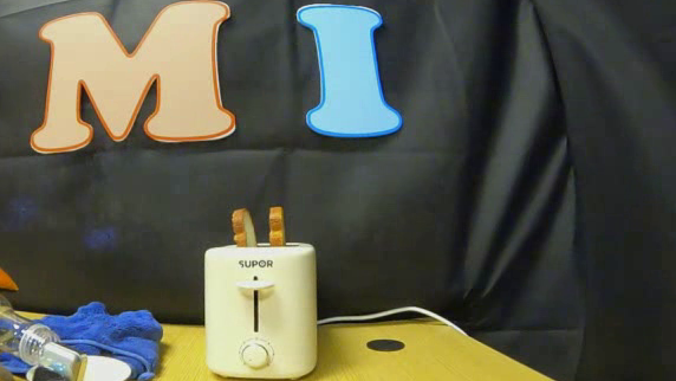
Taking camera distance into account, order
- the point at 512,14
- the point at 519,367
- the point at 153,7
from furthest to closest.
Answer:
the point at 512,14
the point at 153,7
the point at 519,367

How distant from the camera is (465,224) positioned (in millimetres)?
650

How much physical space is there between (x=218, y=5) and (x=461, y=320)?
81.0cm

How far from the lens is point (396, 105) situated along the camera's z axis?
0.656 m

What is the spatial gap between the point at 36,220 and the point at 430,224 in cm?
72.2

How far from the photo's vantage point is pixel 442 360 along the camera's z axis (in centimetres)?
43.2

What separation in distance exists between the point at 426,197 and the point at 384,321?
260mm

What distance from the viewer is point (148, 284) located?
1.912 ft

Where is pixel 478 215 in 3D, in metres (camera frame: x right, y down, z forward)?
(0.256, 0.045, 0.651)

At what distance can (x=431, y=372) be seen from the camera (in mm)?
395

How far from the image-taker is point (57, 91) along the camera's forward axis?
53.2cm

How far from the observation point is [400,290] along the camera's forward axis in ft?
2.094

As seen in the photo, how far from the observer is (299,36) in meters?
0.651

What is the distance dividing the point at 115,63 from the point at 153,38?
0.087 metres

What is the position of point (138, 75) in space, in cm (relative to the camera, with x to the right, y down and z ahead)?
(-33.5, -24.3, 57.1)

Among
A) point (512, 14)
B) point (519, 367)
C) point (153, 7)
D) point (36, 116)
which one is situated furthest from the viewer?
point (512, 14)

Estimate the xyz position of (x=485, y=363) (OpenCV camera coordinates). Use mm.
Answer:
(198, 232, 404)

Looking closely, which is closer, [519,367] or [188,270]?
[519,367]

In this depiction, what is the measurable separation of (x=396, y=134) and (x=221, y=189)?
1.047 feet

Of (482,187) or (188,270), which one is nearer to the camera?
(188,270)

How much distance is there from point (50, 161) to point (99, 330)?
1.316ft

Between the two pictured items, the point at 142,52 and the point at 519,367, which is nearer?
the point at 519,367

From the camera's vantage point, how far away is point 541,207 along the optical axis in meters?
0.640
